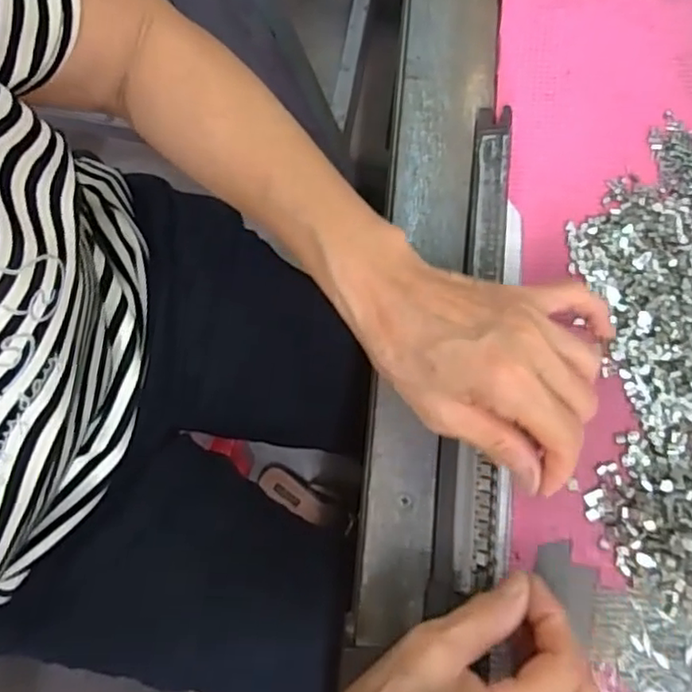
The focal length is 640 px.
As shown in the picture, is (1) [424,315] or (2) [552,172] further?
(2) [552,172]

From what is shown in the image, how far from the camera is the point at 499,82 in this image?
1.203 feet

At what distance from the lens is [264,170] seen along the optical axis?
320mm

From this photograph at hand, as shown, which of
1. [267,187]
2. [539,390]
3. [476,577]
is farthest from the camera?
[476,577]

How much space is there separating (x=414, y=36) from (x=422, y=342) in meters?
0.213

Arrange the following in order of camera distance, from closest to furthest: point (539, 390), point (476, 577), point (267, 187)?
point (539, 390) < point (267, 187) < point (476, 577)

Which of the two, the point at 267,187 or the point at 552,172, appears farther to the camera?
the point at 552,172

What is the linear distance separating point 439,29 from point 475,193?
0.380 ft

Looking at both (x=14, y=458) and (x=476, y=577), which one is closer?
(x=14, y=458)

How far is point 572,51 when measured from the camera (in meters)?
0.363

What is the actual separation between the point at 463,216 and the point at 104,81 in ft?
0.705

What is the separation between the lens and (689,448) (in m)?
0.358

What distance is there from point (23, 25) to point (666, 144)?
0.347 m

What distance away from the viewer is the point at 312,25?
3.497 feet

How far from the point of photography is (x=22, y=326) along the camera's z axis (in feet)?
0.920

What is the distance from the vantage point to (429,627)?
315 millimetres

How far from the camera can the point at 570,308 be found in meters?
0.321

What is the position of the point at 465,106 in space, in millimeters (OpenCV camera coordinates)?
(76, -153, 377)

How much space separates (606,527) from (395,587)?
0.119m

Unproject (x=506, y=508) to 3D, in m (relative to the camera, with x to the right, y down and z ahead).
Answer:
(0.087, 0.083, 0.361)

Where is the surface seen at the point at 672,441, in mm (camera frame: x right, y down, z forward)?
(181, 49, 358)

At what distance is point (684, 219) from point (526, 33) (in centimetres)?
14.8

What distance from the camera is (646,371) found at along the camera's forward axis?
360mm
